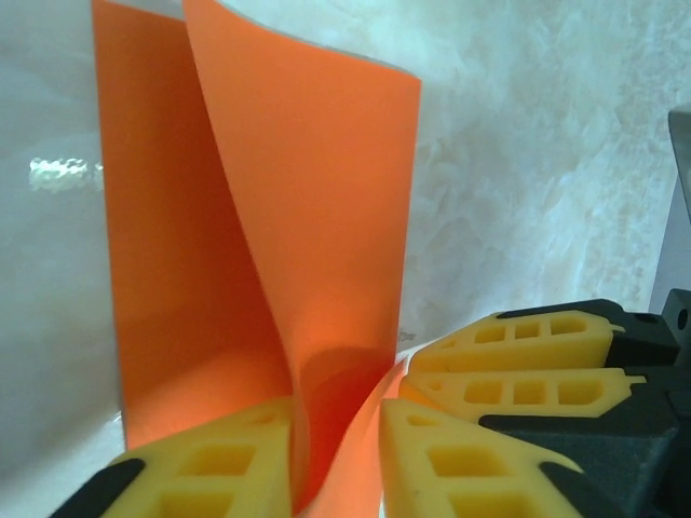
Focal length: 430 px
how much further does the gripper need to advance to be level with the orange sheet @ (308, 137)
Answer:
0.05 m
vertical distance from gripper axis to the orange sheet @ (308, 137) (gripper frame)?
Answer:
0.05 m up
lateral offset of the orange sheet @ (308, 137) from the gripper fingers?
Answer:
0.01 m to the left
